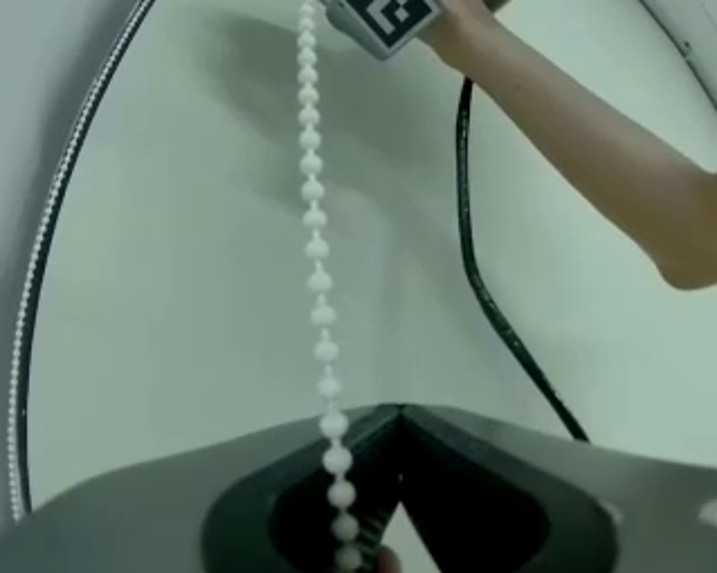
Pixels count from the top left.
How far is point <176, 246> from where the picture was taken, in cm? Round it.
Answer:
22 cm
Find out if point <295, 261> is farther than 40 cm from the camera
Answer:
no
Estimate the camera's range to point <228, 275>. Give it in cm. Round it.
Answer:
23 cm
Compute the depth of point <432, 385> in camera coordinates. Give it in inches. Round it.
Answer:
11 in
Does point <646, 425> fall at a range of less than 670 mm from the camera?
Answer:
yes
